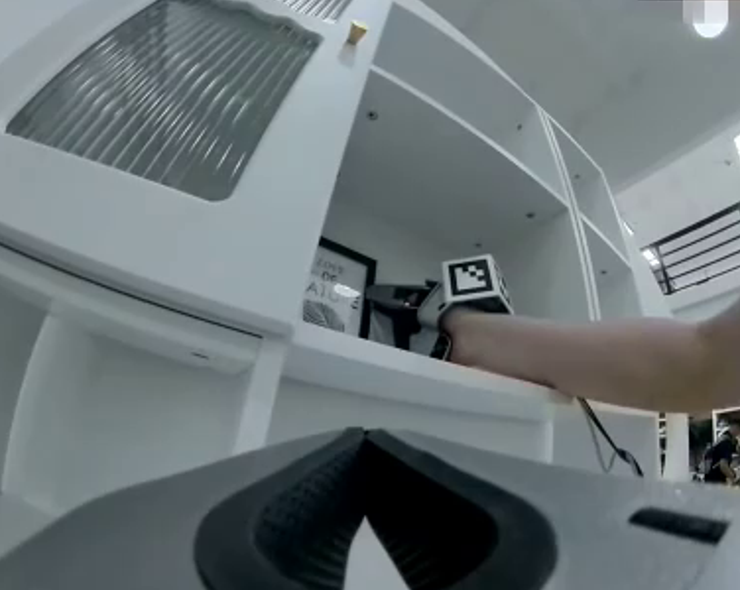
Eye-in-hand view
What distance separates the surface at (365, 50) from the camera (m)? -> Somewhere near 0.28 metres.
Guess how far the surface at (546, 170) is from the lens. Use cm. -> Close to 51 centimetres.
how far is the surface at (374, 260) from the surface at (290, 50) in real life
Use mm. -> Estimated: 337 millimetres.
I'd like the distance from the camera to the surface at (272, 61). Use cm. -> The camera is 23 centimetres from the surface at (272, 61).
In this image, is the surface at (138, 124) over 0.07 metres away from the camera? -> yes
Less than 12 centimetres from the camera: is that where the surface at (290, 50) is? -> no
